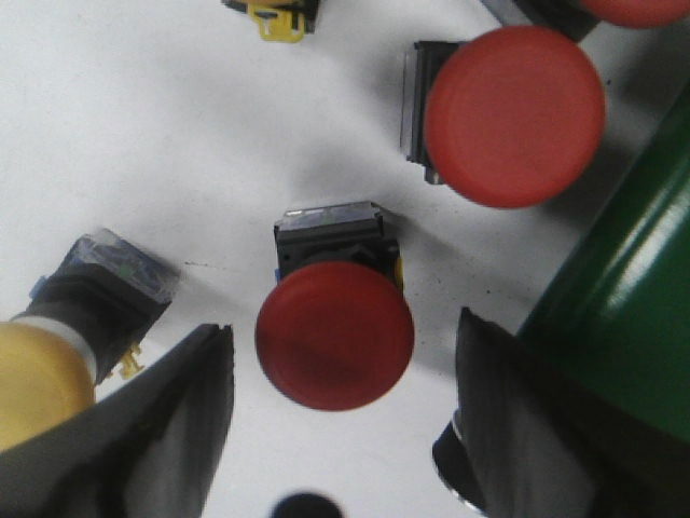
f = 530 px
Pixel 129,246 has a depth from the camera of 20 cm.
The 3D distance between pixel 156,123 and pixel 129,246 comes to 5 cm.
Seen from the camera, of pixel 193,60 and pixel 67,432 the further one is pixel 193,60.
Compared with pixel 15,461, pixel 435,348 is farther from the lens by 15 cm.
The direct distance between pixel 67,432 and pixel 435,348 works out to 16 cm.
